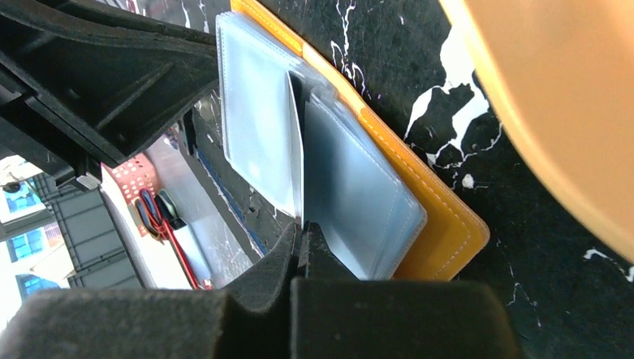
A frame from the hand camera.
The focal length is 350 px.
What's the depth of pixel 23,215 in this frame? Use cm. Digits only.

236.6

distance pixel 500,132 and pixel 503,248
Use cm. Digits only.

3.6

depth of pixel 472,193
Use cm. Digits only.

10.5

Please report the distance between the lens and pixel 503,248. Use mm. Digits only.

103

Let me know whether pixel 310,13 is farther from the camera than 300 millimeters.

no

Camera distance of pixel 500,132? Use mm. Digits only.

90

